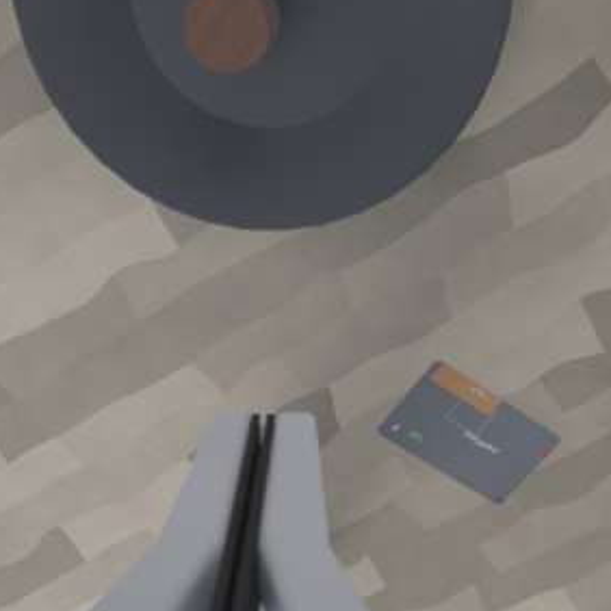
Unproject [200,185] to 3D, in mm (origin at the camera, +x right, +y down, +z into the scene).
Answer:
(-47, -53, 343)

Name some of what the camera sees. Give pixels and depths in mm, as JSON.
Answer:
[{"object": "card", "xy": [469, 432], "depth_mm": 409}, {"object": "cylinder", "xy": [230, 24], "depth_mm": 274}]

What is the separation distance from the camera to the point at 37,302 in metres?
0.387

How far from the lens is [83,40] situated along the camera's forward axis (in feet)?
1.059

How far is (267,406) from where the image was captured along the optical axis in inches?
16.03

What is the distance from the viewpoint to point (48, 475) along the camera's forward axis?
429mm

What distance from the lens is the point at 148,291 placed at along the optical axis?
382 mm

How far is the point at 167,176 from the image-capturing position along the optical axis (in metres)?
0.340

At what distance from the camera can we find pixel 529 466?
1.367 ft

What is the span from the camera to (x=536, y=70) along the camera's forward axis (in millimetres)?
333
